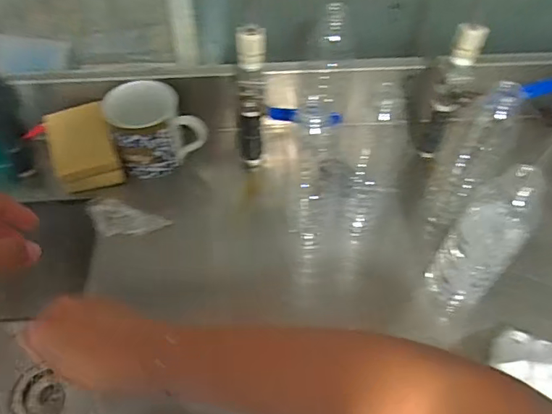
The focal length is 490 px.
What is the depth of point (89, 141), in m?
0.604
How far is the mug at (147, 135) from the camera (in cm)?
63.5
